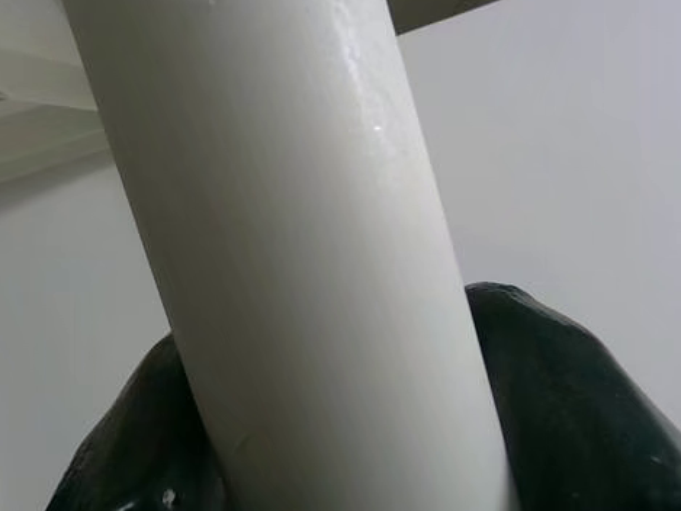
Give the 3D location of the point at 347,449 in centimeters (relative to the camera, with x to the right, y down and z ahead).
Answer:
(0.1, 2.0, 5.9)

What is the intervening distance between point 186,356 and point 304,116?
0.094 feet

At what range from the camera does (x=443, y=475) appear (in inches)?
2.40

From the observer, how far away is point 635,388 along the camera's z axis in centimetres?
6.5

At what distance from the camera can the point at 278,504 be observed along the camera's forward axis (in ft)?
0.206

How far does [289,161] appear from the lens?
0.187ft

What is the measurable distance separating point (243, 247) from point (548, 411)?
0.119 ft

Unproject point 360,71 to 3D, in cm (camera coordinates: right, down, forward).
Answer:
(0.2, -1.9, 6.0)

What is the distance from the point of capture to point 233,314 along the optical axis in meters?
0.059

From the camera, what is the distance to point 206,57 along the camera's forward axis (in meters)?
0.056

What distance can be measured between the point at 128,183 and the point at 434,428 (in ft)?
0.136

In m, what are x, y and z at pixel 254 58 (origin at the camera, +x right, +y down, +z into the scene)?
(-0.008, -0.019, 0.056)

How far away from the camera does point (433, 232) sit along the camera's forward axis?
6.4 centimetres

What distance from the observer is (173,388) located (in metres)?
0.065

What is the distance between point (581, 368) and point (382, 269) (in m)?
0.025

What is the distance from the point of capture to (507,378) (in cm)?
6.8
